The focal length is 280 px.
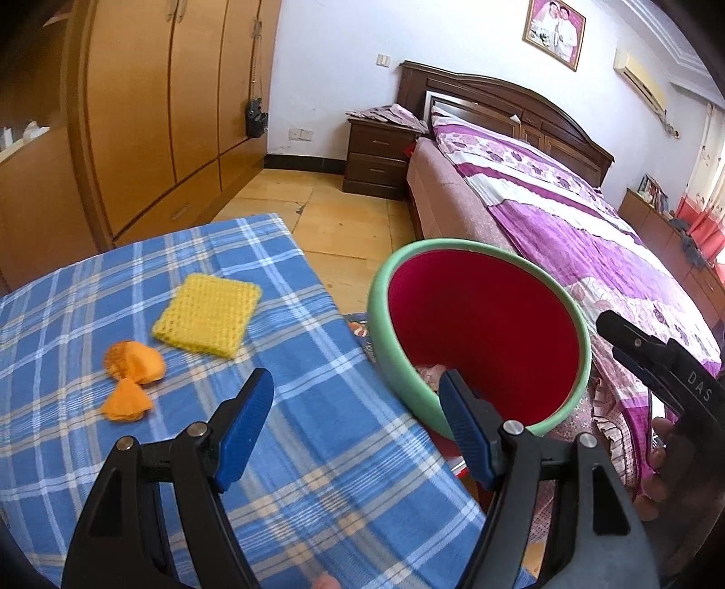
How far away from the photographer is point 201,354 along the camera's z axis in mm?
199

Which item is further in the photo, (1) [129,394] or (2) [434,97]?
(2) [434,97]

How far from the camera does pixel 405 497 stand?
0.479 ft

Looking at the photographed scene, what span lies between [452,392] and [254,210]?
1.614 m

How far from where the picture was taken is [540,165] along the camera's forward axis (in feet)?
4.700

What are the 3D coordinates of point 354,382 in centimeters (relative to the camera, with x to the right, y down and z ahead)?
(-0.3, 6.3, 20.6)

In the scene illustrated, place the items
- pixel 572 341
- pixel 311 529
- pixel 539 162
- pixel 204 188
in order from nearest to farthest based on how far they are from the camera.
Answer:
pixel 311 529 → pixel 572 341 → pixel 204 188 → pixel 539 162

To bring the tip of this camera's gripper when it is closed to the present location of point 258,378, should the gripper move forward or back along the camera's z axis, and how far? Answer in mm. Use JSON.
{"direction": "back", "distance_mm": 29}

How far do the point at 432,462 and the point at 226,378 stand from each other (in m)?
0.162

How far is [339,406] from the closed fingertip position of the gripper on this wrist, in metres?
0.074

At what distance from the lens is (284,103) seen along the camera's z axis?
1.608 m

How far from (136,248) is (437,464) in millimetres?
411

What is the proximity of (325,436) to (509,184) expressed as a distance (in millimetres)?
1138

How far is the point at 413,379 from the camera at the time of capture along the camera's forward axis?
0.193 metres

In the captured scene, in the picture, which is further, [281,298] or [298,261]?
[298,261]

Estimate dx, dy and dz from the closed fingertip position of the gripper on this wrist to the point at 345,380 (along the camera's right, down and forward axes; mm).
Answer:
(-10, 26, 75)

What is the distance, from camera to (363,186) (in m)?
1.739

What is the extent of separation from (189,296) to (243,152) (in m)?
1.640

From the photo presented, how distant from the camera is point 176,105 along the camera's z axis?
0.683 meters

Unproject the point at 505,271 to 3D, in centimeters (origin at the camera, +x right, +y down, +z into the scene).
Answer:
(18.9, -3.7, 32.5)

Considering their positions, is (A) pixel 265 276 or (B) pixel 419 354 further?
(B) pixel 419 354

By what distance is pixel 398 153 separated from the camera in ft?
5.157

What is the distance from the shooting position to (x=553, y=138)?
5.077 ft

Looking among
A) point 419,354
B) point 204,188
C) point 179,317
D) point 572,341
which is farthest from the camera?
point 204,188

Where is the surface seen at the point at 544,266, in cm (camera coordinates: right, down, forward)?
(42.2, -7.7, 52.9)

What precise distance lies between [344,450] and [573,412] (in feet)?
1.244

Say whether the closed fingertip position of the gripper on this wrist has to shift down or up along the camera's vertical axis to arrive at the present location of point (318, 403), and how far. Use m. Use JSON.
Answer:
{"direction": "down", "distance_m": 0.040}
